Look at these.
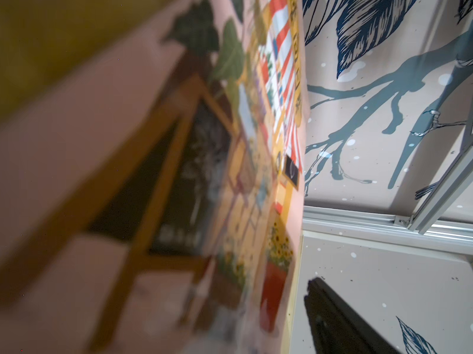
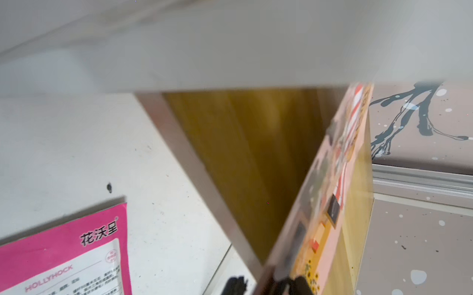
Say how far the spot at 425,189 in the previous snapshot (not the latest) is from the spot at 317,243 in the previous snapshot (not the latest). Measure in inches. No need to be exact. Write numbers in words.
Eleven inches.
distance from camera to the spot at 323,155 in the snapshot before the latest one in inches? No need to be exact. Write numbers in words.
Twenty-one inches.
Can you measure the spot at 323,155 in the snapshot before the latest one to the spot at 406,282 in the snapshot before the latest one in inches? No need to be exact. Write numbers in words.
Fourteen inches.
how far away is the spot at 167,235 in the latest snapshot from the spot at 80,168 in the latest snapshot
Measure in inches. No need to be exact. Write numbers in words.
Four inches.
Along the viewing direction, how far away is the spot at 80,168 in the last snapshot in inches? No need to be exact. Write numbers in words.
Eight inches.
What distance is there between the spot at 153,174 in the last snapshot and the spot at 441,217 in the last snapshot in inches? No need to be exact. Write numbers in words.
Twenty-six inches.
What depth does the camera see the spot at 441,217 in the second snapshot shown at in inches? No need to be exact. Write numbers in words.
Twenty-two inches.
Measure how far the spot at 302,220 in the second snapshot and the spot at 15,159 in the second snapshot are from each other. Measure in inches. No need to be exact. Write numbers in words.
Seven inches.
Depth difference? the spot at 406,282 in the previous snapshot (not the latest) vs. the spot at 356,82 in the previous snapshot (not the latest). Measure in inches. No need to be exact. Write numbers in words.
Six inches.
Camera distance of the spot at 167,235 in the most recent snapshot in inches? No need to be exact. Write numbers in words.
Ten inches.
